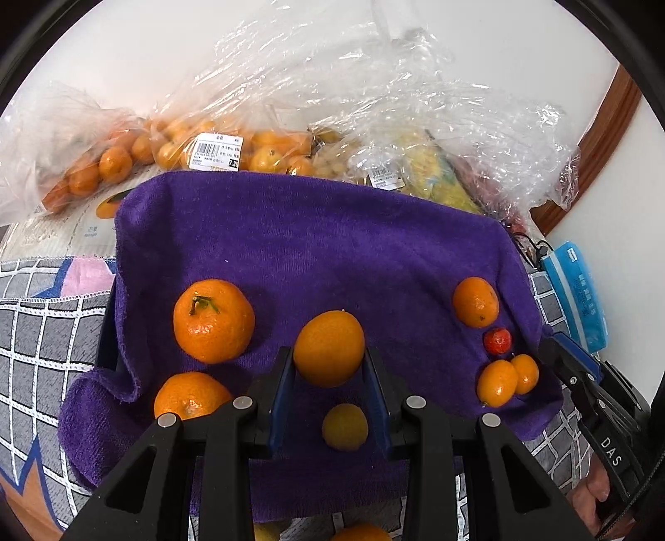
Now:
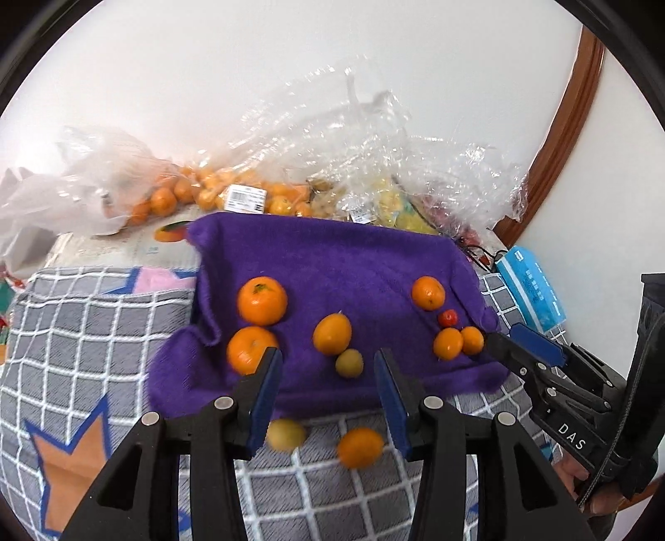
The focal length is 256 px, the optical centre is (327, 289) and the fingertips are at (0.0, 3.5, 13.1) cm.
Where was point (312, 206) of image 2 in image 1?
[314, 162]
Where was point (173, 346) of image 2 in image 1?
[77, 402]
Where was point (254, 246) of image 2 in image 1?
[221, 219]
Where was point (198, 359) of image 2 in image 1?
[110, 425]
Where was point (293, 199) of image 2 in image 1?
[284, 151]
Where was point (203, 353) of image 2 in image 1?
[119, 414]
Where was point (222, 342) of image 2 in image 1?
[148, 393]
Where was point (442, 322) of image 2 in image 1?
[491, 347]
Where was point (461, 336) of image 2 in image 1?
[515, 371]
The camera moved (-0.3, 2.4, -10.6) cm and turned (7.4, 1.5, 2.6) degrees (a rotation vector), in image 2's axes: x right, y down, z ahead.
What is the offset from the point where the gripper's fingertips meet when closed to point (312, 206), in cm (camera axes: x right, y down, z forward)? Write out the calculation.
Same point in image 1: (314, 162)
Lens distortion: small
Without the rotation = (314, 162) rotated by (-7.4, -1.5, -2.6) degrees = (303, 202)
Parallax in x = 303 - 312 = -9 px, too small to triangulate
Estimated depth ≈ 33.5 cm
Right of the camera ≈ -2.1 cm
Down from the camera ≈ -11.2 cm
From the fingertips = (right, down, depth) - fingertips = (-2.1, -11.2, 33.5) - (0.0, 3.5, 13.1) = (-2.1, -14.7, 20.4) cm
If I closed now, would that point be between the fingertips? no
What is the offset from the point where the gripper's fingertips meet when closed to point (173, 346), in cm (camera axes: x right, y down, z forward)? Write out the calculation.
Same point in image 1: (77, 402)
Lens distortion: too large to triangulate
Estimated depth ≈ 16.0 cm
Right of the camera ≈ -11.3 cm
Down from the camera ≈ 4.2 cm
From the fingertips = (right, down, depth) - fingertips = (-11.3, 4.2, 16.0) - (0.0, 3.5, 13.1) = (-11.3, 0.7, 2.9) cm
If I closed now, would that point be between the fingertips? no
